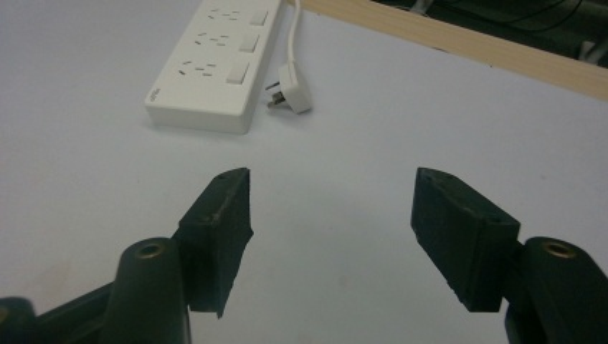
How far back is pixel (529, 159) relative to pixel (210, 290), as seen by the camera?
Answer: I'd say 18.3 centimetres.
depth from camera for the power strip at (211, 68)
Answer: About 28.3 centimetres from the camera.
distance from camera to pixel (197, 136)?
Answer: Pixel (197, 136) sits about 26.7 centimetres away.
